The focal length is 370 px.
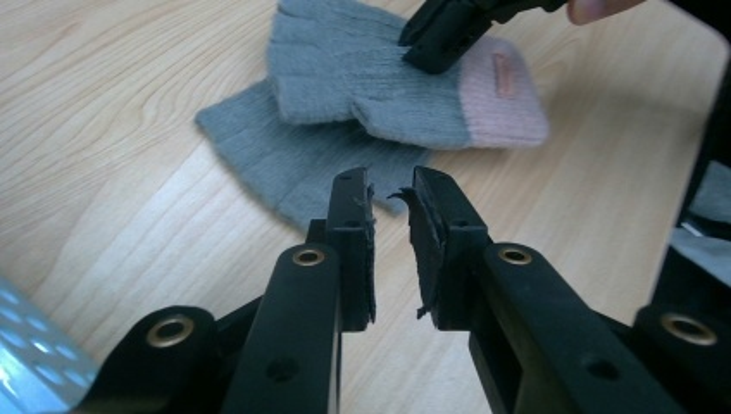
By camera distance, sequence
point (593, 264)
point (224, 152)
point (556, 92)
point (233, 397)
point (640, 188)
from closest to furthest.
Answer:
point (233, 397)
point (224, 152)
point (593, 264)
point (640, 188)
point (556, 92)

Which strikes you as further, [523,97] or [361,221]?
[523,97]

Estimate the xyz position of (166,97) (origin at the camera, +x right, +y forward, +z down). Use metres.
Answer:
(-0.108, 0.203, -0.059)

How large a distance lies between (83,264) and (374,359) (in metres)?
0.132

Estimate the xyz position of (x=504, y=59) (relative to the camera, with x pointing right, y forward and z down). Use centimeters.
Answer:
(8.5, 22.3, -8.8)

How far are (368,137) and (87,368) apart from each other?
0.158m

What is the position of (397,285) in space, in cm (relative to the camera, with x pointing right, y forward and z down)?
(1.6, 18.1, 3.8)

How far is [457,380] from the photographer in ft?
0.549

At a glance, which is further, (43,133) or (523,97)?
(523,97)

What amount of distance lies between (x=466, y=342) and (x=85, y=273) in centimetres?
17.1

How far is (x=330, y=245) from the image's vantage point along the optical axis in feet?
0.269

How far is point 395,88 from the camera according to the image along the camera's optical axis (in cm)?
19.9

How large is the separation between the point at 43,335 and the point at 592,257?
25.3cm

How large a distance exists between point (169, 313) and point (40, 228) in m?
0.145

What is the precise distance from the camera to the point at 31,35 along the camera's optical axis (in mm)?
203

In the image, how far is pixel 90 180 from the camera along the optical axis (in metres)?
0.174

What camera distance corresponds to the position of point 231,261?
0.171 metres

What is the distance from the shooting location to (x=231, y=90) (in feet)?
0.701

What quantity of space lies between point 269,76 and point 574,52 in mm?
251

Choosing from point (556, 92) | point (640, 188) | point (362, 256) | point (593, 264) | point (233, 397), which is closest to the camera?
point (233, 397)

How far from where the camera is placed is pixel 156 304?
15.6 cm

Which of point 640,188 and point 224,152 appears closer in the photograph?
point 224,152

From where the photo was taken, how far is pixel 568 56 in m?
0.295
